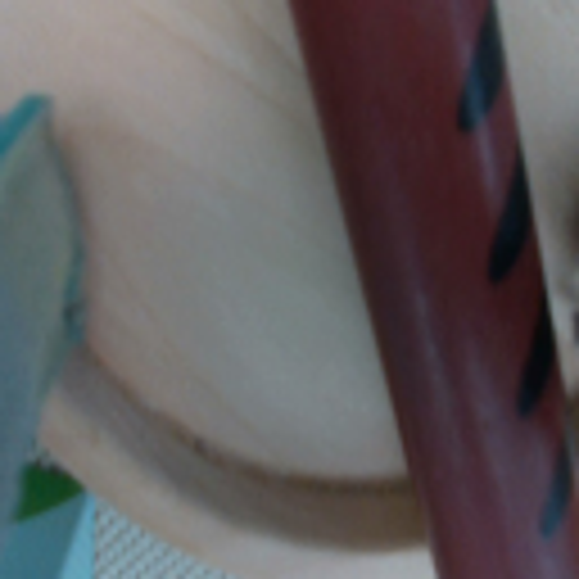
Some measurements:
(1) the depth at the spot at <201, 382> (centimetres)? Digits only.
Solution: 8.9
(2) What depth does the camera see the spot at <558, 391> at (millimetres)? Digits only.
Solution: 63
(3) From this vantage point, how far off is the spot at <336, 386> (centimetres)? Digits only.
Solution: 8.8
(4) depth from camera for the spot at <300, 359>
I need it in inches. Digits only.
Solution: 3.4
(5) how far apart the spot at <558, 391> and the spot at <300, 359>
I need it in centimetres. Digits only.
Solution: 3.7
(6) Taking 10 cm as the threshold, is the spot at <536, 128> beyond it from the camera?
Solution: no
